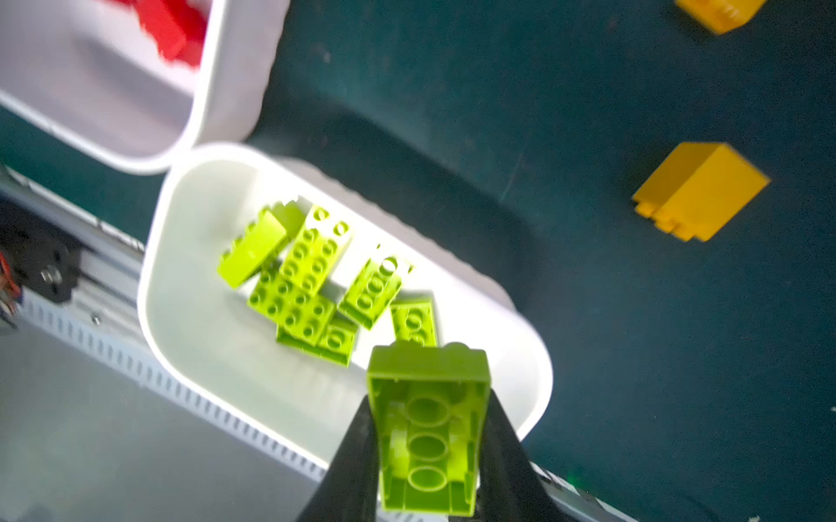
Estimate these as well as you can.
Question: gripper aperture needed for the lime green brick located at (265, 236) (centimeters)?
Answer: 2.4 cm

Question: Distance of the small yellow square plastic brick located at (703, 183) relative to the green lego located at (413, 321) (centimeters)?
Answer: 19.0 cm

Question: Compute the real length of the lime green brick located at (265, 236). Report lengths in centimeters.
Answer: 7.1 cm

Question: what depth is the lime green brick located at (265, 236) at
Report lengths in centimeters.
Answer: 19.5 cm

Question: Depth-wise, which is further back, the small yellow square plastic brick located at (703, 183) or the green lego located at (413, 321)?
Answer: The green lego

